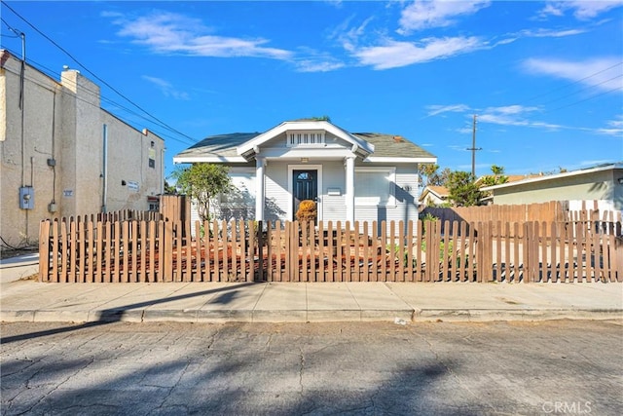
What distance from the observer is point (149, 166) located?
2436cm

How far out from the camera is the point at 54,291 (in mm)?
6285

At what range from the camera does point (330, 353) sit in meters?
3.96

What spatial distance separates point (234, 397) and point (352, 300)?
3070 mm

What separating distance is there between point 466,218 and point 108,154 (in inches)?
824

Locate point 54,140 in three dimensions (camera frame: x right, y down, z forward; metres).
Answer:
(-10.56, -2.75, 14.21)

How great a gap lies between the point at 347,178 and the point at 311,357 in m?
8.89

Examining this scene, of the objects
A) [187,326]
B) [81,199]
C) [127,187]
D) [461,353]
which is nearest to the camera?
[461,353]

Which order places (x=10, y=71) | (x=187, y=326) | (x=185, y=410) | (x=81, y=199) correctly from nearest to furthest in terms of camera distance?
(x=185, y=410)
(x=187, y=326)
(x=10, y=71)
(x=81, y=199)

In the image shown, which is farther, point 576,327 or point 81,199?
point 81,199

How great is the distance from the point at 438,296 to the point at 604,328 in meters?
2.28

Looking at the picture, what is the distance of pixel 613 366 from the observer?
369cm

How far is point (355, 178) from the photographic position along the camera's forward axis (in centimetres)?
1395

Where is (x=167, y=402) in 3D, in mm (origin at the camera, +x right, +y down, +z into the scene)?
(-1200, 1626, 2895)

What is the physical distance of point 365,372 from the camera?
3.48 meters

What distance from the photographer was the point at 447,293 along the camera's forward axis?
6246 millimetres

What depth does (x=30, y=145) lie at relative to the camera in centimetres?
1283

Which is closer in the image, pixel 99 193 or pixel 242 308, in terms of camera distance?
pixel 242 308

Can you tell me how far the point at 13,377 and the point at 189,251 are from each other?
3419 mm

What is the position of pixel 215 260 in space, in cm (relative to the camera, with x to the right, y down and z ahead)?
(-193, 106, 699)

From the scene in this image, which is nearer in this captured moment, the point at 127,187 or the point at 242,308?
the point at 242,308

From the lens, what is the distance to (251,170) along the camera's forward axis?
1365cm

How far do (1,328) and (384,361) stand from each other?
5.21 meters
